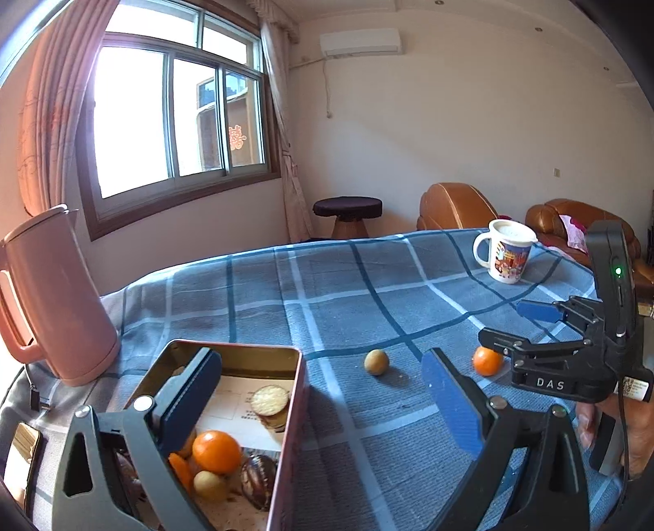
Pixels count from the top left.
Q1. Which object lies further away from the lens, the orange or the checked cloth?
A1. The checked cloth

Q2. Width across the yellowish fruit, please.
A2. 26 mm

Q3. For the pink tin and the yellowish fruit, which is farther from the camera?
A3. The yellowish fruit

